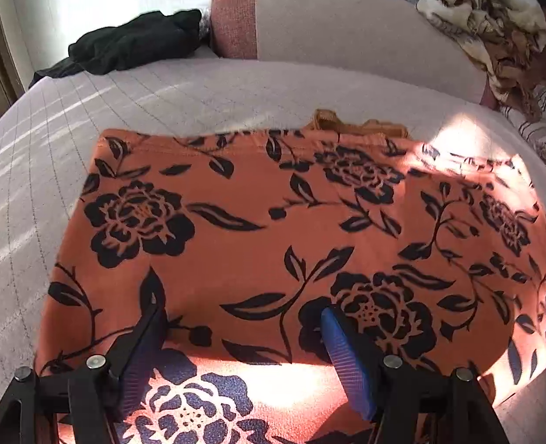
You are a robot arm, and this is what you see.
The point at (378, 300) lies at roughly 14 centimeters from the camera.
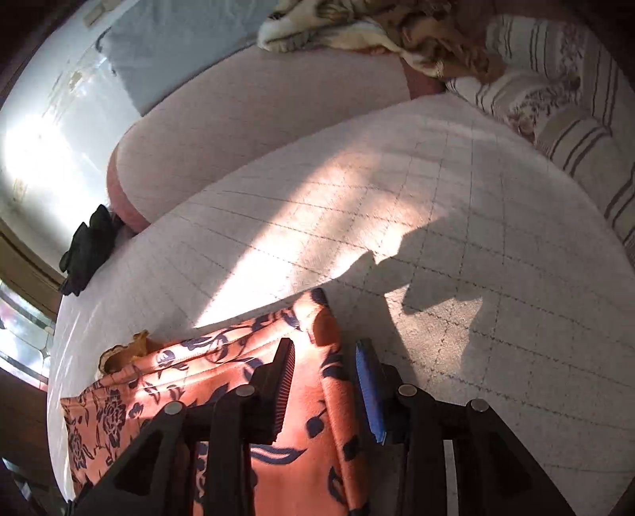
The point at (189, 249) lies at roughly 30 centimeters from the camera.
